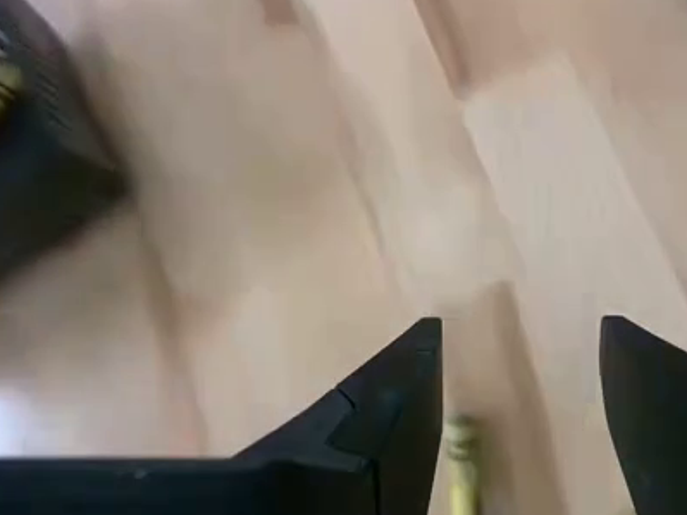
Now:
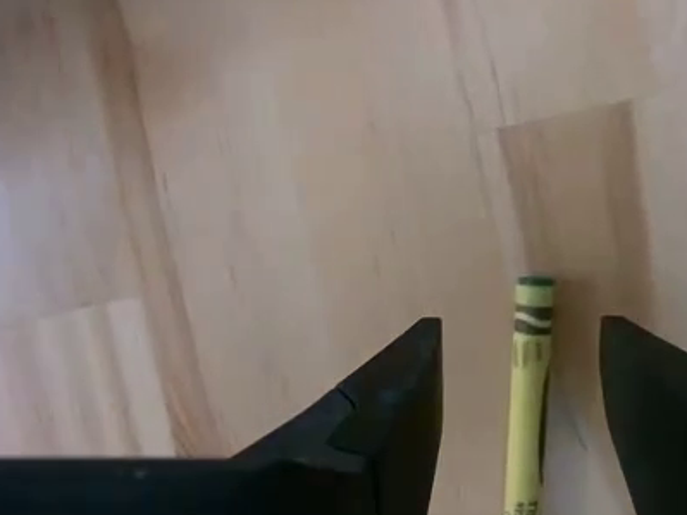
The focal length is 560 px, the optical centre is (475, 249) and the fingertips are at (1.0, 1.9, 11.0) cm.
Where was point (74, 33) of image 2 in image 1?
[138, 293]
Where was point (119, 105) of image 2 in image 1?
[166, 339]
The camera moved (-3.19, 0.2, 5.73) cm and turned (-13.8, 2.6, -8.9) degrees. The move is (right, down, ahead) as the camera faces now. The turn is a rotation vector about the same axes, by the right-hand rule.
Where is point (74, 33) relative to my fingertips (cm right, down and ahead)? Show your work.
In image 1: (138, 293)
Lens distortion: small
Corrected for the turn = (138, 293) rotated by (13.8, -2.6, 8.9) degrees = (102, 99)
Shift in y = 99 - 33 = 66 px
Pixels from centre = 99 - 249 = -150 px
Depth = (focal length * move down - pixels from centre * move ahead) / shift = (560 * 0.2 - (-150) * 5.73) / 66 = (112 - (-859.5)) / 66 = 971.5 / 66 = 14.7 cm
Right of the camera ≈ -10.7 cm
Down from the camera ≈ -5.7 cm
From the fingertips = (right, down, depth) - fingertips = (-10.7, -5.7, 14.7) - (1.0, 1.9, 11.0) = (-11.7, -7.6, 3.7) cm
If I closed now, would that point be between the fingertips? no
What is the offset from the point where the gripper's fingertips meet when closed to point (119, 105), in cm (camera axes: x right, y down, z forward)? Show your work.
In image 1: (166, 339)
Lens distortion: small
Corrected for the turn = (166, 339) rotated by (13.8, -2.6, 8.9) degrees = (132, 152)
Shift in y = 152 - 105 = 47 px
Pixels from centre = 152 - 249 = -97 px
Depth = (focal length * move down - pixels from centre * move ahead) / shift = (560 * 0.2 - (-97) * 5.73) / 47 = (112 - (-555.81)) / 47 = 667.81 / 47 = 14.2 cm
Right of the camera = (x - centre x) * depth / focal length = (119 - 475) * 14.2 / 560 = -9.0 cm
Down from the camera = (y - centre y) * depth / focal length = (105 - 249) * 14.2 / 560 = -3.7 cm
From the fingertips = (right, down, depth) - fingertips = (-9.0, -3.7, 14.2) - (1.0, 1.9, 11.0) = (-10.0, -5.6, 3.2) cm
If I closed now, would that point be between the fingertips? no
